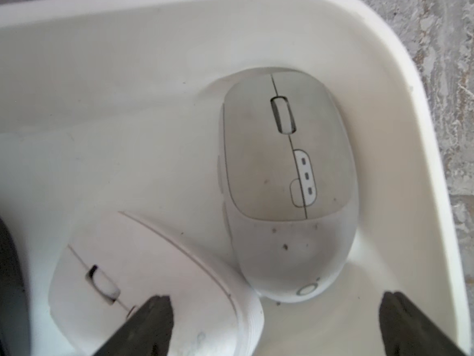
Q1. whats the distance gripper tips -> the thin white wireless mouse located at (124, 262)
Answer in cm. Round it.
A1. 7 cm.

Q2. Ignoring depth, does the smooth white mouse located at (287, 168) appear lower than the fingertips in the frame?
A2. No.

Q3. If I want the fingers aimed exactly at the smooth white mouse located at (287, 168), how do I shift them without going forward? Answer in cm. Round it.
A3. Right 0 cm and up 3 cm.

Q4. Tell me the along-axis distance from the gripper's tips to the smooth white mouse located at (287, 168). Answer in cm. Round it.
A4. 4 cm.

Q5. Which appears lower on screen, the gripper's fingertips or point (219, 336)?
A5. Point (219, 336).

